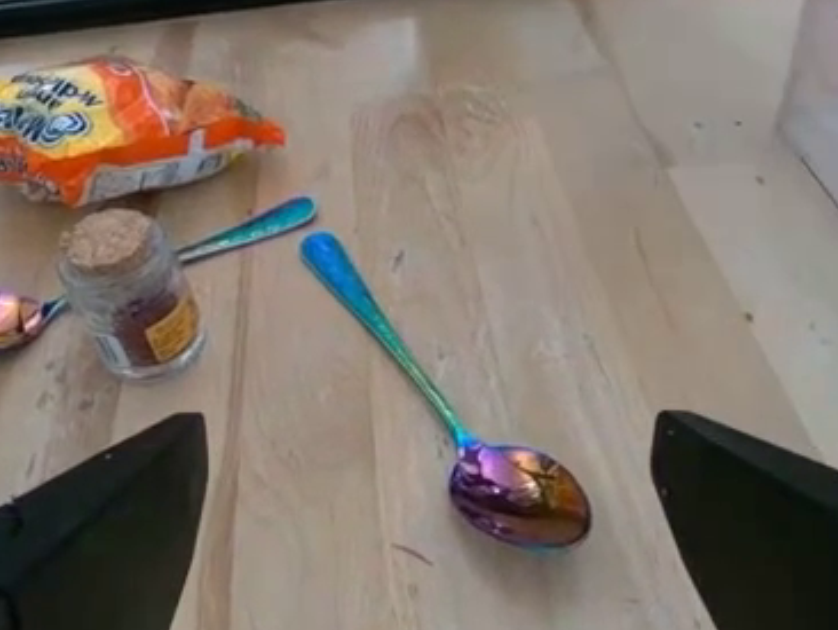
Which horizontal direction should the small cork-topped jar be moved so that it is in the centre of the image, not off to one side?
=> right
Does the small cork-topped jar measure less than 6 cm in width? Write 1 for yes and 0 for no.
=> 1
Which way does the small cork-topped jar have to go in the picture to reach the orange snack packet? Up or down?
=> up
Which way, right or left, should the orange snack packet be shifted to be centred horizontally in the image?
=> right
